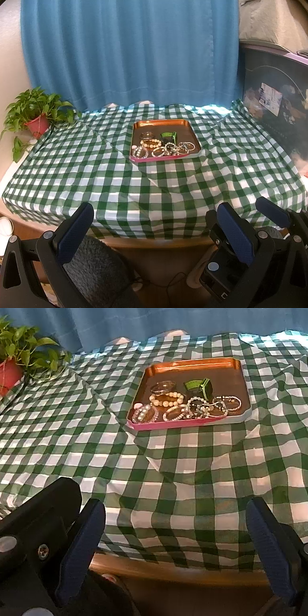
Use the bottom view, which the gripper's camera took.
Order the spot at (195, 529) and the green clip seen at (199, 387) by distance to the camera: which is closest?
spot at (195, 529)
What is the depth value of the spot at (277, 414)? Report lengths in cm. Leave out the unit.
41.3
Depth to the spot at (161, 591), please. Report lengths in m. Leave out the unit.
0.724
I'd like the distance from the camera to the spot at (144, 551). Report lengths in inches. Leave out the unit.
16.2
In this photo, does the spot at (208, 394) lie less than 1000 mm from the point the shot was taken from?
Yes
